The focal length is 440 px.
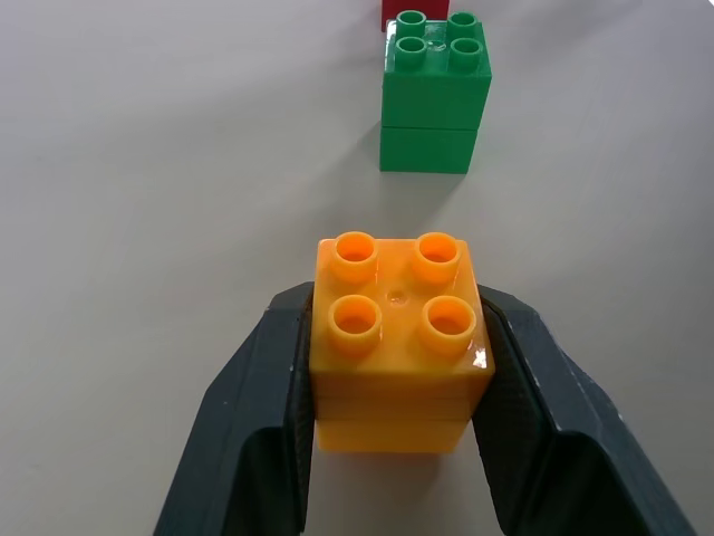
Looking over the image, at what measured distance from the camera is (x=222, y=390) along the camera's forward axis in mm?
63

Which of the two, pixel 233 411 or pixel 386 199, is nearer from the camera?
pixel 233 411

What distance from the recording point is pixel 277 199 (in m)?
0.16

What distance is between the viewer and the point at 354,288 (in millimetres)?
84

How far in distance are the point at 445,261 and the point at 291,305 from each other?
0.03 meters

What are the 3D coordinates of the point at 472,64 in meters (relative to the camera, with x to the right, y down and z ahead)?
(0.034, -0.061, 0.130)

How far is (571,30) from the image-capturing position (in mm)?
210

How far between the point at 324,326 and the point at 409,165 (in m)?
0.10

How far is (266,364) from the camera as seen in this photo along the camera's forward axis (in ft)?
0.22

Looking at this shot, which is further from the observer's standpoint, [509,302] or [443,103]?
[443,103]

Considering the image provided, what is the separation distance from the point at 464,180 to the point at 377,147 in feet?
0.12

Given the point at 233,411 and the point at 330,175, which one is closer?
the point at 233,411

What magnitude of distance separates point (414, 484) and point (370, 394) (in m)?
0.03

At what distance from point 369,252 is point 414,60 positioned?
0.08 meters

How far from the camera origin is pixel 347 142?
17.4 centimetres

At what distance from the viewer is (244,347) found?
2.76 inches

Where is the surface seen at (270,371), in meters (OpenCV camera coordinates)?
(-0.013, 0.015, 0.065)

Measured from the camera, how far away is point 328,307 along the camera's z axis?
0.266 ft

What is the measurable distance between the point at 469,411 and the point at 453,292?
2.3 cm

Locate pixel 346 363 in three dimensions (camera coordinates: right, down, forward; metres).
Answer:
(-0.002, 0.016, 0.073)

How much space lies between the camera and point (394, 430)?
88 millimetres
